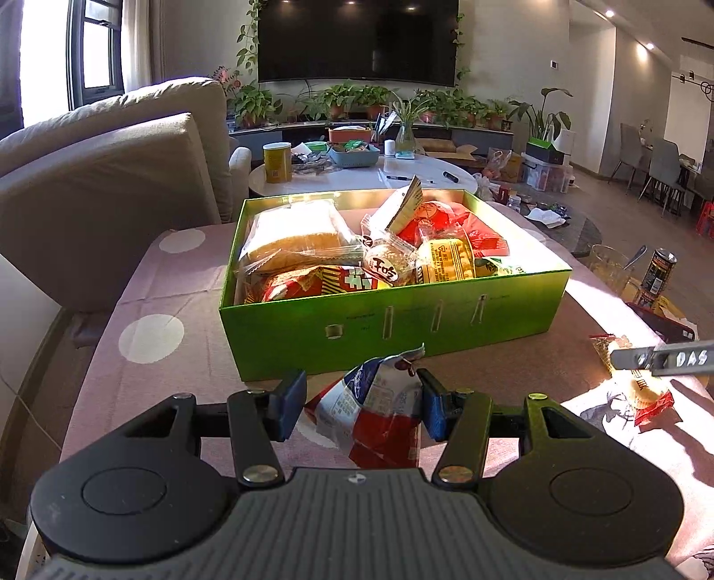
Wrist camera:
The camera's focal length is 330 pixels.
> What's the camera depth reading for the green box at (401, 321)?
About 0.22 m
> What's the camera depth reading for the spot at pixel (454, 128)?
About 2.30 m
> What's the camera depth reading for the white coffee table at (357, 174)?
About 1.00 m
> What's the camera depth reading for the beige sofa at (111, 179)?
About 0.40 m
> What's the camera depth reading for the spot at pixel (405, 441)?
About 0.11 m
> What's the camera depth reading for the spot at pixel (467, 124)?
About 2.34 m
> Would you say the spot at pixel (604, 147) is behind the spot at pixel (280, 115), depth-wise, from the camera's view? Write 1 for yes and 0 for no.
1
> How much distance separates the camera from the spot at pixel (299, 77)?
About 2.01 m
